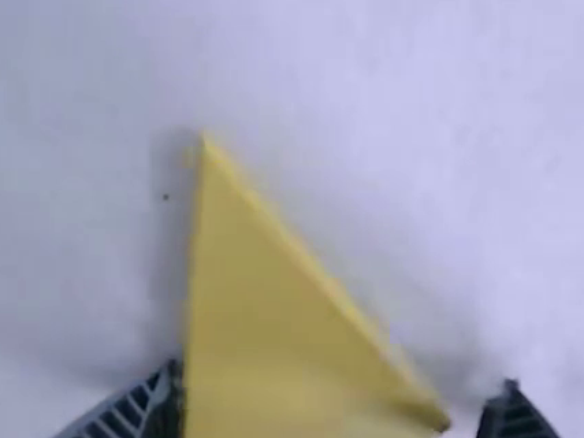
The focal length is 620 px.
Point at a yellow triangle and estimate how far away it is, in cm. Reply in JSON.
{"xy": [304, 404], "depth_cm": 11.9}
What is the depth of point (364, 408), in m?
0.12
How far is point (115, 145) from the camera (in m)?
0.10
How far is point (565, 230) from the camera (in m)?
0.11
